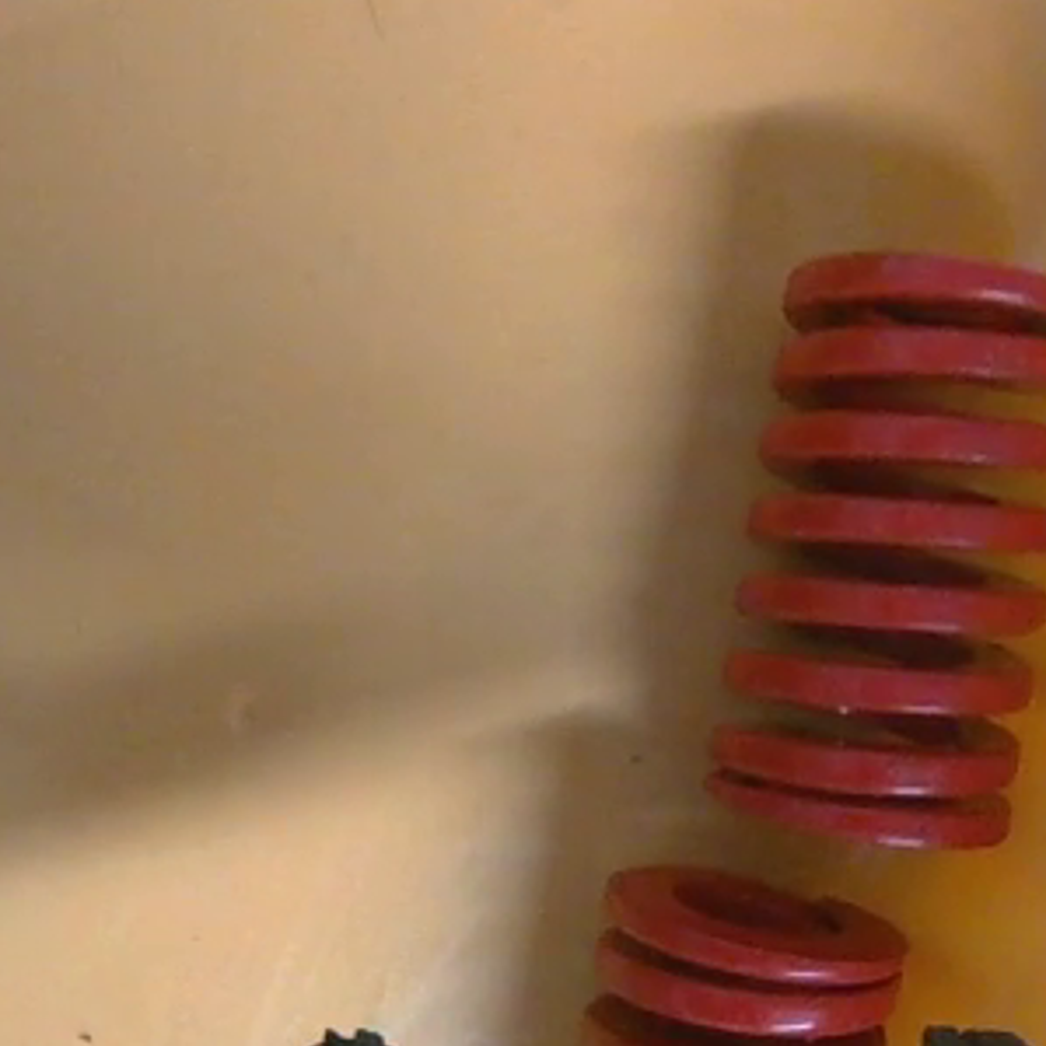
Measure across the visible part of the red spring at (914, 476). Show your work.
True span ≈ 5.1 cm
Edges: (854, 839), (951, 259)
Span in the image = √((951 − 854)² + (839 − 259)²) = 588 px
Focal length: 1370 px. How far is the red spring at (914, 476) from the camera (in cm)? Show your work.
Depth = focal length × true span / span in the image = 1370 × 5.1 / 588 = 11.9 cm
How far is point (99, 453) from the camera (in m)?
0.130
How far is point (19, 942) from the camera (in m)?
0.133
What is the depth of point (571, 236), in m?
0.138
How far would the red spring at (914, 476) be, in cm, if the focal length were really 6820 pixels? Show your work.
Depth = focal length × true span / span in the image = 6820 × 5.1 / 588 = 59.2 cm
